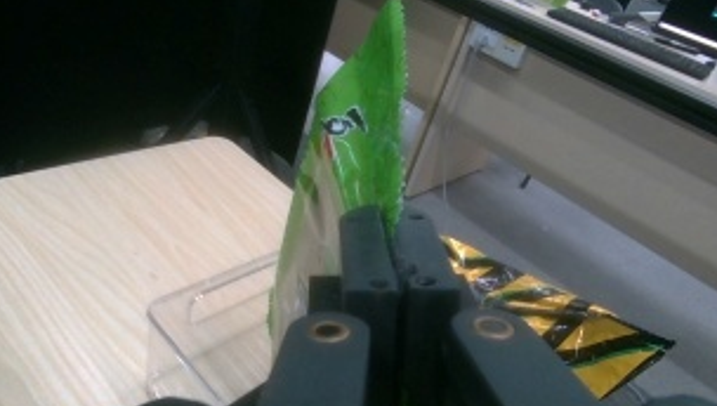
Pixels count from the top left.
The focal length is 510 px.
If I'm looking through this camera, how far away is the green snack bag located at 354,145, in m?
Roughly 0.14 metres
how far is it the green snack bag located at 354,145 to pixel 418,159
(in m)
Roughly 1.69 metres
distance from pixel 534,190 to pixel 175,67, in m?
Roughly 1.61 metres
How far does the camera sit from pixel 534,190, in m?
Roughly 2.31 metres
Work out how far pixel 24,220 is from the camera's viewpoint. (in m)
Roughly 0.45 metres
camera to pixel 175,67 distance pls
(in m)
Roughly 1.38 metres
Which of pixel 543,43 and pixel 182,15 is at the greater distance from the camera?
Pixel 182,15
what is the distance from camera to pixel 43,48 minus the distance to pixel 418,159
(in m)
Roughly -0.71 metres
